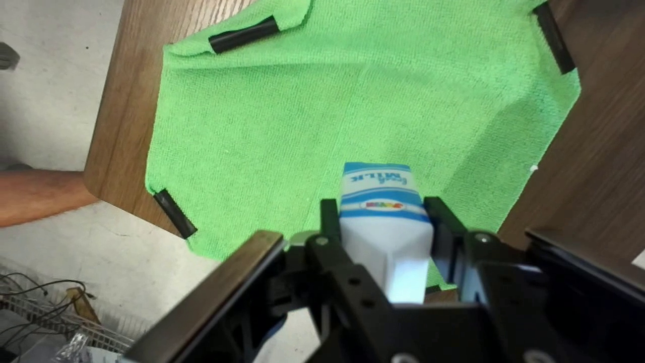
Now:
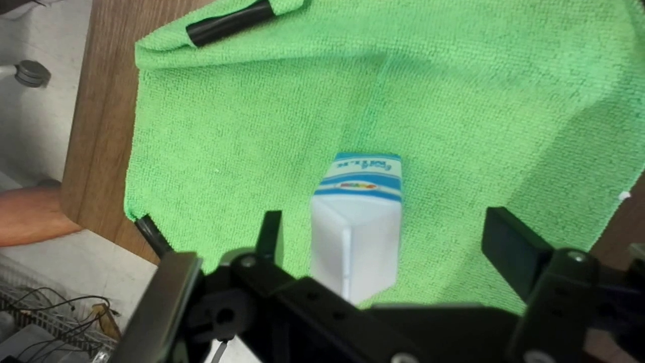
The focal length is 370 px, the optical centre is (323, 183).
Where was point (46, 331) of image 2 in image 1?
[20, 316]
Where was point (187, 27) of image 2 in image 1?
[209, 38]
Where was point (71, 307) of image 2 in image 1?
[44, 292]
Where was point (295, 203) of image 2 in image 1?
[291, 177]
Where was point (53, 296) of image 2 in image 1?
[24, 281]
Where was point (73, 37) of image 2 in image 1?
[44, 19]
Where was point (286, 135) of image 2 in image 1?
[286, 123]
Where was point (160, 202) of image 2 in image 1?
[177, 178]
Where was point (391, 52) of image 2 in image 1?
[369, 62]
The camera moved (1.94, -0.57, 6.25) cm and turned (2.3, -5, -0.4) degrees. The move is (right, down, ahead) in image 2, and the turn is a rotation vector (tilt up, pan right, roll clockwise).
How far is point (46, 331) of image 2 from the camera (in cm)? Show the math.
Match in image 1: (20, 316)
Lens distortion: small
Without the rotation = (20, 316) rotated by (-2.3, 5, 0.4) degrees = (66, 322)
Shift in x = 66 - 46 = 20 px
Pixels from centre = 66 - 323 = -257 px
Depth = (focal length · move right - pixels from centre · move ahead) / shift = (370 · 1.94 - (-257) · 6.25) / 20 = (717.8 - (-1606.25)) / 20 = 2324.05 / 20 = 116.2 cm
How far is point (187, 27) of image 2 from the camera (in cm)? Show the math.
Match in image 1: (209, 38)
Lens distortion: small
Without the rotation = (209, 38) rotated by (-2.3, 5, 0.4) degrees = (246, 57)
Shift in x = 246 - 187 = 59 px
Pixels from centre = 246 - 323 = -77 px
Depth = (focal length · move right - pixels from centre · move ahead) / shift = (370 · 1.94 - (-77) · 6.25) / 59 = (717.8 - (-481.25)) / 59 = 1199.05 / 59 = 20.3 cm
